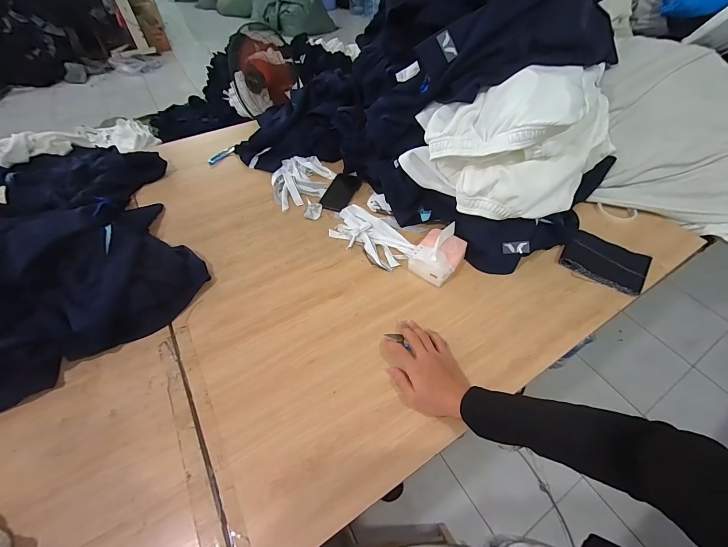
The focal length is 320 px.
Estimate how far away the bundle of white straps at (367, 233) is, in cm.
80.2
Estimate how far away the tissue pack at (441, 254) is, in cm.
73.4
